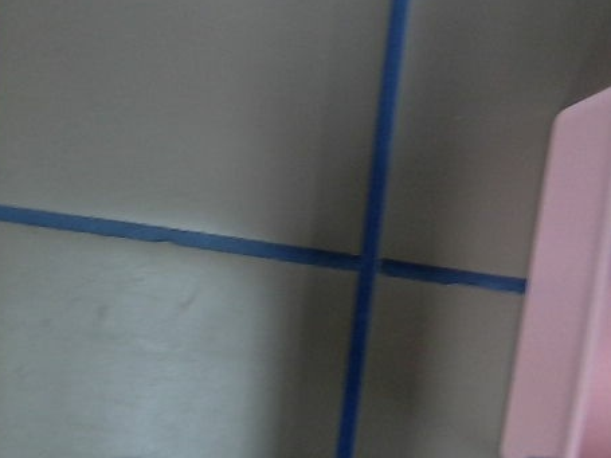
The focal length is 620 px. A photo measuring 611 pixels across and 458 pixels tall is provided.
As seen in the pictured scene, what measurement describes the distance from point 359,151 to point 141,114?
130 millimetres

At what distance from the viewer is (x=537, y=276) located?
362mm

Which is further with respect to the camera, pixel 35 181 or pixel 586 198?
pixel 35 181

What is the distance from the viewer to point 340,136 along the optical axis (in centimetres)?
36.7

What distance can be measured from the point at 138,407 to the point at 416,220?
8.12 inches

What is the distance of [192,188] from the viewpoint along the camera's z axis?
370mm

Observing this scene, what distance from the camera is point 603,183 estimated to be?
0.957ft

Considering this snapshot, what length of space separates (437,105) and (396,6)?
6.1cm

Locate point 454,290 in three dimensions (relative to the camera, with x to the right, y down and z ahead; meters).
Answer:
(0.089, 0.037, 0.375)

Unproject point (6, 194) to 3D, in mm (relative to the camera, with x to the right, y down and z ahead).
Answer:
(-180, -21, 371)

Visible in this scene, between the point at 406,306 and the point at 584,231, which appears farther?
the point at 406,306

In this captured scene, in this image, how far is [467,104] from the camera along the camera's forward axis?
0.365m

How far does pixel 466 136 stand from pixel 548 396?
0.496 feet

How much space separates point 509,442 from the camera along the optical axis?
1.238ft

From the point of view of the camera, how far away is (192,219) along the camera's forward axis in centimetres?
37.2

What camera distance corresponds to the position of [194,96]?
0.365 m

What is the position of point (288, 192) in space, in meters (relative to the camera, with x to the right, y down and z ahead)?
(-0.010, -0.022, 0.370)

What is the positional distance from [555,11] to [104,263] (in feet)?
0.988

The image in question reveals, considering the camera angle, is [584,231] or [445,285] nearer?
[584,231]

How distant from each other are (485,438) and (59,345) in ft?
0.883

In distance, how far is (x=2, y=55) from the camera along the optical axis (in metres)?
0.363
